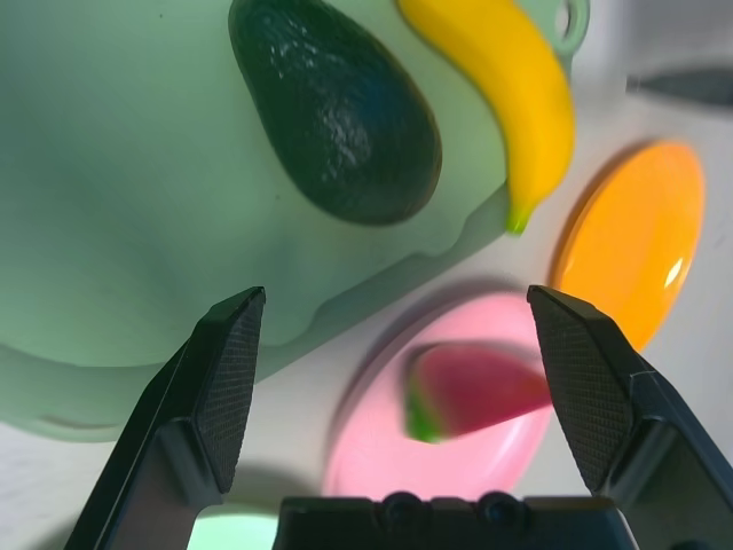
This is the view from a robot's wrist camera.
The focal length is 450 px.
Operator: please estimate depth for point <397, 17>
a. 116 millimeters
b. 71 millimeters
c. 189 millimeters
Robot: c
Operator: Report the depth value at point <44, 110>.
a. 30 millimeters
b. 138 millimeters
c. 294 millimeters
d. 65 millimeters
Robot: b
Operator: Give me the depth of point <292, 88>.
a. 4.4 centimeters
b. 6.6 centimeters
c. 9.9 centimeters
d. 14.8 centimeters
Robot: d
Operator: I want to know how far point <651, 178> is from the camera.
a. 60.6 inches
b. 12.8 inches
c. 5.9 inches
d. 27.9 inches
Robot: b
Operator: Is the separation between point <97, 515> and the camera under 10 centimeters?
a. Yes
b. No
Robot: a
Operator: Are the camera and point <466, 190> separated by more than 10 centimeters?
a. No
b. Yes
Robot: b
